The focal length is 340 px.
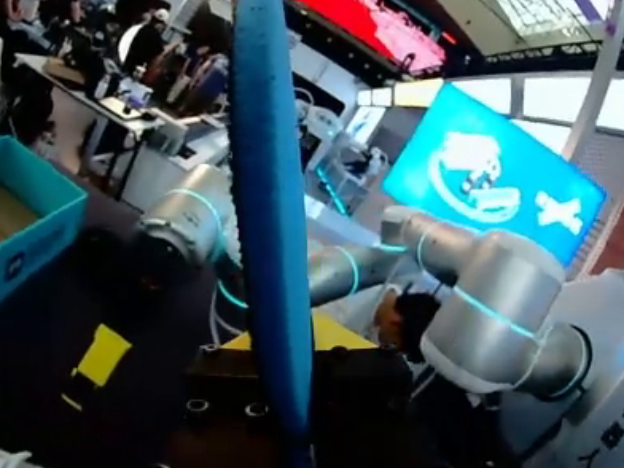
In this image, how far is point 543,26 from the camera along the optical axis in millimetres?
3499

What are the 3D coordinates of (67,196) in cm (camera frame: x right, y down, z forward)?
(-56.9, -6.6, 63.4)

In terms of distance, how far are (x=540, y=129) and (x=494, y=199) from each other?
193.3 cm

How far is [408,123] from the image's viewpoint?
5.749 meters

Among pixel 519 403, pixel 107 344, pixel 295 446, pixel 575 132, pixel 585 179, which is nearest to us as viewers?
pixel 295 446

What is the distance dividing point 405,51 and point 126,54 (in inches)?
197.11

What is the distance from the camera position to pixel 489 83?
3.633 m

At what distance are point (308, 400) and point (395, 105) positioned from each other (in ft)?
21.502

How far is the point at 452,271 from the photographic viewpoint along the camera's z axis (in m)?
0.417

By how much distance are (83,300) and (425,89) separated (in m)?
6.176

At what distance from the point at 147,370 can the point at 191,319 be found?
21.6 cm

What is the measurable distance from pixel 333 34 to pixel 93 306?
22.631ft

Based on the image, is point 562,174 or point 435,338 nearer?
point 435,338

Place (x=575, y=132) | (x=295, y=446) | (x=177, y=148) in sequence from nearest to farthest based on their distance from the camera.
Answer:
1. (x=295, y=446)
2. (x=575, y=132)
3. (x=177, y=148)

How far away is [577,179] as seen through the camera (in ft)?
4.072

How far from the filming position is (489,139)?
1.402m

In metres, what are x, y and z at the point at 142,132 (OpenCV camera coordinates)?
(-1.158, -0.656, 2.011)

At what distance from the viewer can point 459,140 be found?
1.461 metres

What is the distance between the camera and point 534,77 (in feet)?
9.233

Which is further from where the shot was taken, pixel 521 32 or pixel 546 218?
pixel 521 32

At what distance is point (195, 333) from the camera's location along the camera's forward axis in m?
0.726

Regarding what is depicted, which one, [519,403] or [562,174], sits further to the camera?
[562,174]

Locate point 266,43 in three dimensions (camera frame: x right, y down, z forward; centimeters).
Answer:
(-0.8, -3.5, 5.5)
